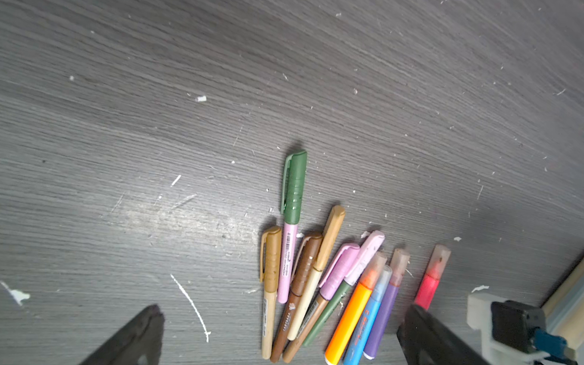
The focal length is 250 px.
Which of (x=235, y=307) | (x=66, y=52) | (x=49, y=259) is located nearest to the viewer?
(x=66, y=52)

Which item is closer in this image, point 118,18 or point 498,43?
point 118,18

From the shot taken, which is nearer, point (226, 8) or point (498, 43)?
point (226, 8)

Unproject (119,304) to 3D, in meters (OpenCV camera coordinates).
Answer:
(-0.136, 0.090, 0.192)

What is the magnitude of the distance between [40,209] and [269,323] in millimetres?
196

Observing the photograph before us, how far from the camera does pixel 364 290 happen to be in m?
0.266

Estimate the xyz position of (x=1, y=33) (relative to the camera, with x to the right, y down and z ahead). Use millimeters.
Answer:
(-155, -74, 124)

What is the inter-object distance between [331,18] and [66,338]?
0.301 metres

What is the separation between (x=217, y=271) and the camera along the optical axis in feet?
0.698

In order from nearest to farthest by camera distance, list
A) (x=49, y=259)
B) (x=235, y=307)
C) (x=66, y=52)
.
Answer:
1. (x=66, y=52)
2. (x=49, y=259)
3. (x=235, y=307)

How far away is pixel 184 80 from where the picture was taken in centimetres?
16.0

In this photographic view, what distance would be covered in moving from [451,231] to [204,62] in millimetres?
311

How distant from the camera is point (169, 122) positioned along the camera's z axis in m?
0.165

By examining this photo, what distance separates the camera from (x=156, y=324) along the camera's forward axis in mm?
91

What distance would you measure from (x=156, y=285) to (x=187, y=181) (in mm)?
86

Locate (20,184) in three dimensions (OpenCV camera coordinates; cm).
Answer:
(-16.8, 0.1, 14.7)

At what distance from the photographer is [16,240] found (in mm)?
155

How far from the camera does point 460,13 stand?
219mm

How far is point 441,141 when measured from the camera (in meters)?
0.256

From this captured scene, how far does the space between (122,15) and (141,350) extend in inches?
6.37

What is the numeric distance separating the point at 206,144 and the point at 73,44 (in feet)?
0.293

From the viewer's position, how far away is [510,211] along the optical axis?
0.333 meters
